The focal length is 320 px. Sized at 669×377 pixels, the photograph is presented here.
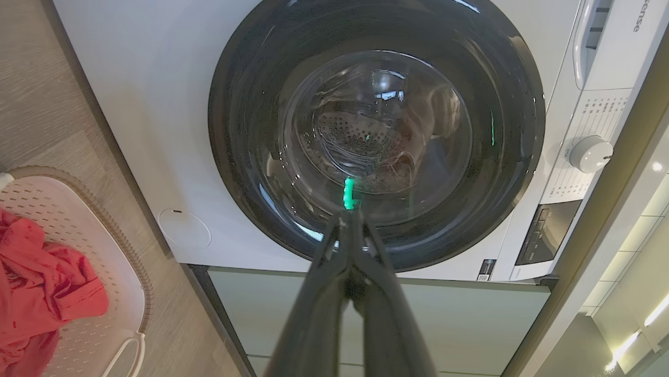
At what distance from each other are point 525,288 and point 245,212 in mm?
570

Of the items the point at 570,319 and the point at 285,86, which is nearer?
the point at 285,86

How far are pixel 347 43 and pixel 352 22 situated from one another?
3.2 cm

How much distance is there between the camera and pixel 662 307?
1.023m

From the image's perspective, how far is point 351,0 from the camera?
33.5 cm

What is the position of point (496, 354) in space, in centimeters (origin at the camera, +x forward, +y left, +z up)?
(77.0, -41.2, -42.5)

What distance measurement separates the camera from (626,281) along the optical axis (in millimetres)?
1190

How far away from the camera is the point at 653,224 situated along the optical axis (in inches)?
42.47

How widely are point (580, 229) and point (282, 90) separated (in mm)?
555

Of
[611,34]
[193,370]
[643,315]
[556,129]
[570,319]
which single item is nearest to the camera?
[611,34]

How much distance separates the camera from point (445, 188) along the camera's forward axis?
0.489 metres

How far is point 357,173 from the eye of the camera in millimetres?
529

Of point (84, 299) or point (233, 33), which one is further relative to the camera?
point (84, 299)

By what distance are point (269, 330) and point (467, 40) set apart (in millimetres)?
846

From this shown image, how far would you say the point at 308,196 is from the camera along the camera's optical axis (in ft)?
1.757

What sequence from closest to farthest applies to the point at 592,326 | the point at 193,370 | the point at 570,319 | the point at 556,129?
1. the point at 556,129
2. the point at 570,319
3. the point at 193,370
4. the point at 592,326

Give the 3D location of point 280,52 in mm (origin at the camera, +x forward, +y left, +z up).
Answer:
(396, 69, 172)

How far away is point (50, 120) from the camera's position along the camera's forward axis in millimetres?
476

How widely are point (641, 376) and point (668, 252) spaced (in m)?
0.510

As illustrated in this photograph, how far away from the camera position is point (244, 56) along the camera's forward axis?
1.297 ft

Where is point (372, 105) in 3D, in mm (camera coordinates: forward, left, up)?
(456, -57, 123)

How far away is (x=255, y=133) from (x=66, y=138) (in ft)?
0.999

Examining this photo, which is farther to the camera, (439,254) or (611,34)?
(439,254)
